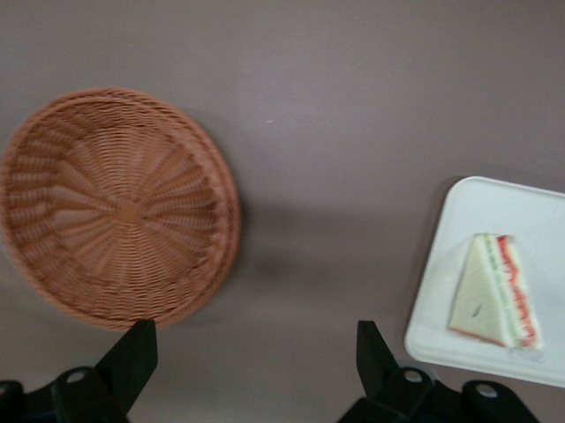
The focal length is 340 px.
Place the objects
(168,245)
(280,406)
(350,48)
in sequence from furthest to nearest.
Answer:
1. (280,406)
2. (168,245)
3. (350,48)

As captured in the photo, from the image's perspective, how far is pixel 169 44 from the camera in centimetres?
41.5

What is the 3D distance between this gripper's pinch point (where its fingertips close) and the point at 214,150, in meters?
0.26

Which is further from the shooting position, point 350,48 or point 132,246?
point 132,246

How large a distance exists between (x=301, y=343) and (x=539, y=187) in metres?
0.38

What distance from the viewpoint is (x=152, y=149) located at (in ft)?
1.40

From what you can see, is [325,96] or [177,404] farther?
[177,404]

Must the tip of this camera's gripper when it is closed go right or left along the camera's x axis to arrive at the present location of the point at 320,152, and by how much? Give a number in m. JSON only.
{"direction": "right", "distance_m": 0.058}

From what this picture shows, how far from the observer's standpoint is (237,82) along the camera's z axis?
0.42m

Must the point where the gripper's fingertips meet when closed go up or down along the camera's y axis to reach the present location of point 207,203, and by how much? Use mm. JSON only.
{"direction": "up", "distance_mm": 69}

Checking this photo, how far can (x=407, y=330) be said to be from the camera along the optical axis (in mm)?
478

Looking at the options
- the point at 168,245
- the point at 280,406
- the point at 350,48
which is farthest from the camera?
the point at 280,406

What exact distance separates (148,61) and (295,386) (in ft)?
1.60

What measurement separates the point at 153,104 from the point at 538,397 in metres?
0.66

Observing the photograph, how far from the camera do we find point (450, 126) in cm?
43.0

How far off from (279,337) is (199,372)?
0.13m

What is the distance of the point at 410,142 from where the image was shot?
0.43 metres

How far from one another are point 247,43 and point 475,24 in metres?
0.27

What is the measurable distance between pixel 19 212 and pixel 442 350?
588 millimetres

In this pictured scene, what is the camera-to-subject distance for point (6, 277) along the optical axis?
47.6 centimetres

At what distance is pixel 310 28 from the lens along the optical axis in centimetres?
41.0

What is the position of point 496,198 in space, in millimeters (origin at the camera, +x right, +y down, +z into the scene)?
(276, -23, 443)

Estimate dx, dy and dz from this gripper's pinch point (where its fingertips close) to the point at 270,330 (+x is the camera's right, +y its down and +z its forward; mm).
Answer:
(-8, 111, 323)

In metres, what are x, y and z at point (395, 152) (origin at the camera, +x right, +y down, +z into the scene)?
(0.141, -0.082, 0.437)

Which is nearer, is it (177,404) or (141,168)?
(141,168)

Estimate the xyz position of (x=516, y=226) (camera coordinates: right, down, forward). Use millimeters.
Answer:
(307, 14, 451)

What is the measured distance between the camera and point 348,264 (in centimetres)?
46.7
